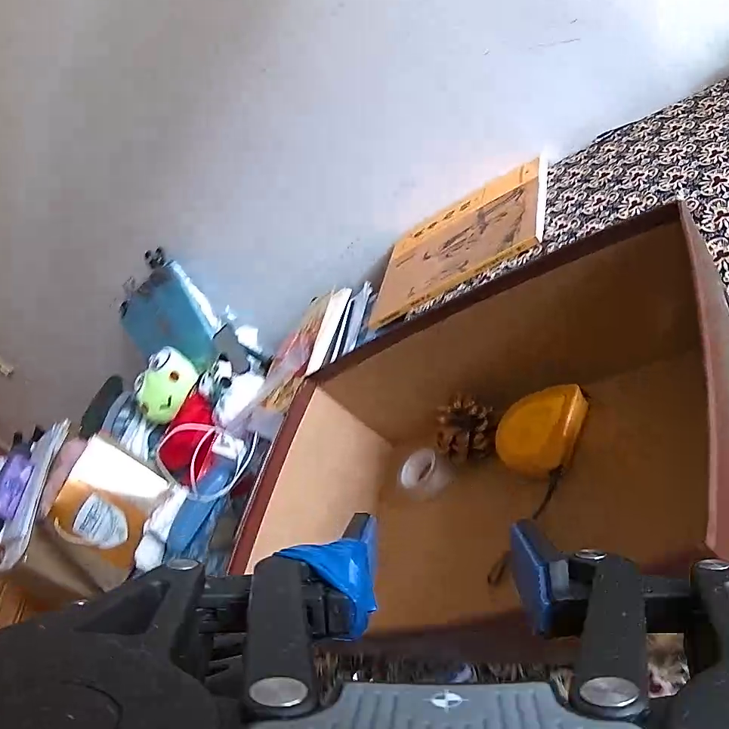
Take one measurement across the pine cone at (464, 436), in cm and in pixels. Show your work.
Actual size: about 4.7 cm
Edge pixels: (463, 461), (468, 396)
Size in pixels = sqrt((468 - 463)^2 + (461 - 396)^2) = 65 px
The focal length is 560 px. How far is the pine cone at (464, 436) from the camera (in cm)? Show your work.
Distance = focal length * actual size / size in pixels = 560 * 4.7 / 65 = 40.5 cm
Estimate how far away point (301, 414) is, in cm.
43.0
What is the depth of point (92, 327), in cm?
107.4
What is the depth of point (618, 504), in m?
0.307
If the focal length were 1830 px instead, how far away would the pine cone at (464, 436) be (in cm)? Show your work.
Distance = focal length * actual size / size in pixels = 1830 * 4.7 / 65 = 132.3 cm
